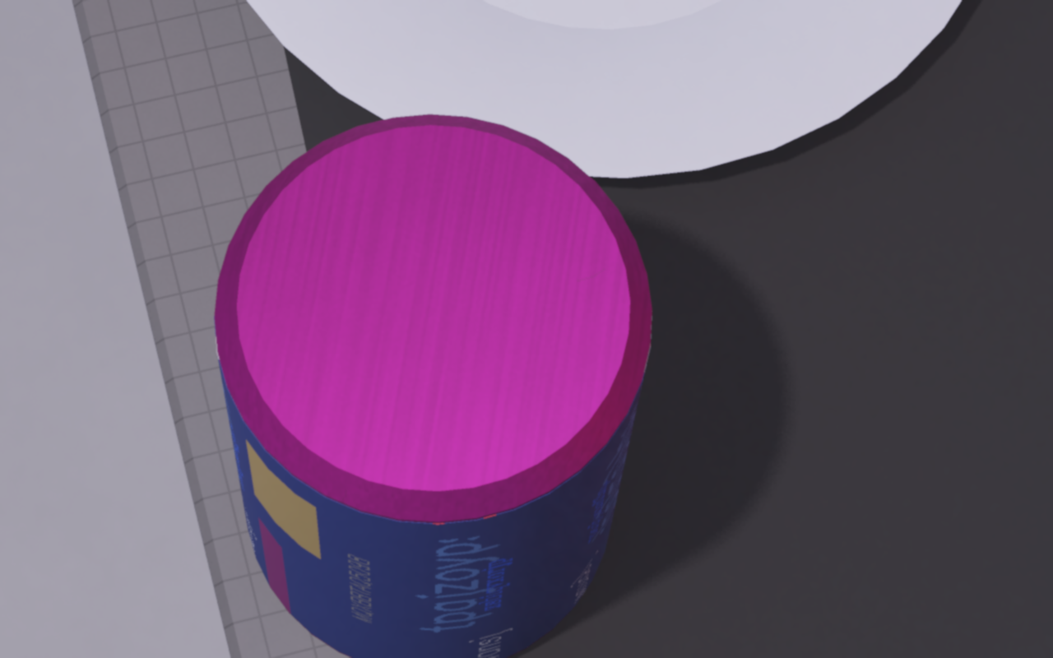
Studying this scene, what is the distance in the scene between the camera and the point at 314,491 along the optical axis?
480 mm

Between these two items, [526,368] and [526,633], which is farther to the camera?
[526,633]

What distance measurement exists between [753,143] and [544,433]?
0.475ft

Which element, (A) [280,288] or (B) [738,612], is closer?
(A) [280,288]

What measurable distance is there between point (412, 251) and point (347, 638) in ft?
0.34

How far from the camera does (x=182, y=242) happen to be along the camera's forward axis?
0.61 m

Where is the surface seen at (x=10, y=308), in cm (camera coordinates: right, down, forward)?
(-23.3, -0.9, 131.3)

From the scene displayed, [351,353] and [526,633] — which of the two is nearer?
[351,353]

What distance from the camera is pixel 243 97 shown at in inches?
24.44

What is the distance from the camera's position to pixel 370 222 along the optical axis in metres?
0.49

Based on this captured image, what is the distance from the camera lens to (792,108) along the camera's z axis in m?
0.61

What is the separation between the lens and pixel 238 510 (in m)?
0.59

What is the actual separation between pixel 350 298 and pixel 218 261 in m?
0.13

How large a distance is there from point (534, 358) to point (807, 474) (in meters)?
0.13

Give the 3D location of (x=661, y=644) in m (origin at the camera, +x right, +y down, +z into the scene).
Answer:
(0.027, 0.063, 0.581)

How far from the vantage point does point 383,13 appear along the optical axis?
617mm

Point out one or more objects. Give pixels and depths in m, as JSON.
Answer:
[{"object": "can", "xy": [431, 384], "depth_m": 0.482}]

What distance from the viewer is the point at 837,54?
616 millimetres
